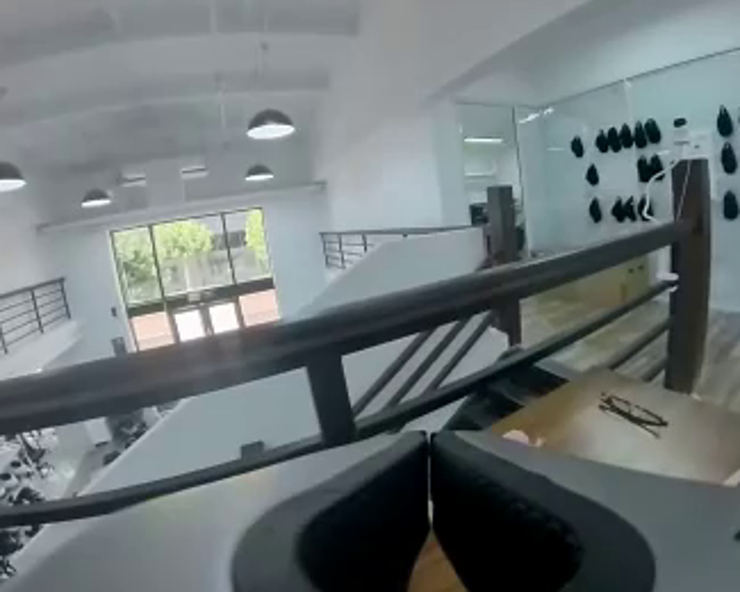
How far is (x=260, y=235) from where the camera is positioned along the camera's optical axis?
6278 millimetres

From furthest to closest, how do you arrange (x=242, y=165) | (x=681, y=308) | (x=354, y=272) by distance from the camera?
(x=242, y=165), (x=354, y=272), (x=681, y=308)

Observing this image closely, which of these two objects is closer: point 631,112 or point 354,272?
point 354,272

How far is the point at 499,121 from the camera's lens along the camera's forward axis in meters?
3.745

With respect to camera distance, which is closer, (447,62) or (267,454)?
(267,454)

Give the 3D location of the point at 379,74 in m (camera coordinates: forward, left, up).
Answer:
(3.430, -0.041, 2.493)

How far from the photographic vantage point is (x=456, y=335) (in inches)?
95.10

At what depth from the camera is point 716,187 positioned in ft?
6.725

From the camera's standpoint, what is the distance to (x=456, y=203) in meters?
3.439

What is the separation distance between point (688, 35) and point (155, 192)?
7188 millimetres

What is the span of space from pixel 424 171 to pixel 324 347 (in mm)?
3225

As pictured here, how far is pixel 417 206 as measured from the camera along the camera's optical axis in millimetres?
3731

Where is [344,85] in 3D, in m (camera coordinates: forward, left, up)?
(4.340, 0.422, 2.933)

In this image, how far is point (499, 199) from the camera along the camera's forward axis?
2300 millimetres

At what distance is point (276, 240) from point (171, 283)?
2048mm

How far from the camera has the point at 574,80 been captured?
289.1cm

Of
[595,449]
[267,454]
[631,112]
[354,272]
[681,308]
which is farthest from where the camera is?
[631,112]

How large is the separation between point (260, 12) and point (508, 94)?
3037 millimetres

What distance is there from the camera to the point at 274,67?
14.399 feet

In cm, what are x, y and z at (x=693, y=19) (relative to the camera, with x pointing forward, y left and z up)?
(140.2, -235.7, 207.1)

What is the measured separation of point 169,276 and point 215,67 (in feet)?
11.806

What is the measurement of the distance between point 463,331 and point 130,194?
235.16 inches

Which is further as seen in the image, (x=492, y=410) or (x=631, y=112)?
(x=631, y=112)
